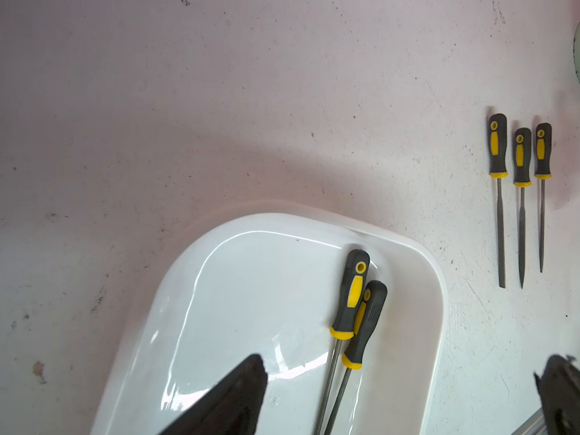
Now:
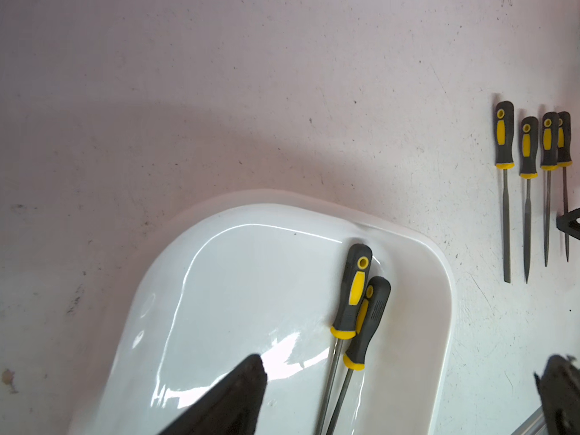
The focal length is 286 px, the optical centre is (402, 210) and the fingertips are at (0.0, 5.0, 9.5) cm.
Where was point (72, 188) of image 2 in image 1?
[98, 198]
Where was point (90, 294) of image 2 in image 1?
[112, 294]
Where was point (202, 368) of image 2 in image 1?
[209, 367]
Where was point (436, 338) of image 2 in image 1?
[428, 339]
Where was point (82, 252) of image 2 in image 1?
[105, 256]
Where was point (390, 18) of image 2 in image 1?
[387, 38]
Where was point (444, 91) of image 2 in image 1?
[439, 104]
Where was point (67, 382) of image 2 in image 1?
[92, 374]
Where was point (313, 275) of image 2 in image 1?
[314, 279]
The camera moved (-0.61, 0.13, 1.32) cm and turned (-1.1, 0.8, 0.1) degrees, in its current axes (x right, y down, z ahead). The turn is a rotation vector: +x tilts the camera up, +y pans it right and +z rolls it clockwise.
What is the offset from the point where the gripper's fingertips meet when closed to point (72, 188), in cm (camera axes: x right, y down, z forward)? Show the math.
In image 1: (98, 198)
Lens distortion: small
With the camera's turn undone = (98, 198) rotated by (1.1, -0.8, -0.1) degrees = (89, 193)
Disparity in x = 89 − 72 = 17 px
Pixels from centre = 89 − 402 = -313 px
Depth = (focal length × move right − pixels from centre × move ahead) / disparity = (286 × (-0.61) − (-313) × 1.32) / 17 = (-174.46 − (-413.16)) / 17 = 238.7 / 17 = 14.0 cm
Right of the camera = (x − centre x) × depth / focal length = (72 − 402) × 14.0 / 286 = -16.2 cm
Down from the camera = (y − centre y) × depth / focal length = (188 − 210) × 14.0 / 286 = -1.1 cm
Offset = (right, down, depth) − fingertips = (-16.2, -1.1, 14.0) − (0.0, 5.0, 9.5) = (-16.2, -6.1, 4.5) cm
Between the fingers? no
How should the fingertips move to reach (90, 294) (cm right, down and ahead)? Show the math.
In image 1: (112, 294)
Lens distortion: small
With the camera's turn undone = (112, 294) rotated by (1.1, -0.8, -0.1) degrees = (106, 290)
Disparity in x = 106 − 90 = 16 px
Pixels from centre = 106 − 402 = -296 px
Depth = (focal length × move right − pixels from centre × move ahead) / disparity = (286 × (-0.61) − (-296) × 1.32) / 16 = (-174.46 − (-390.72)) / 16 = 216.26 / 16 = 13.5 cm
Right of the camera ≈ -14.8 cm
Down from the camera ≈ 3.8 cm
Offset = (right, down, depth) − fingertips = (-14.8, 3.8, 13.5) − (0.0, 5.0, 9.5) = (-14.8, -1.2, 4.0) cm
Between the fingers? no
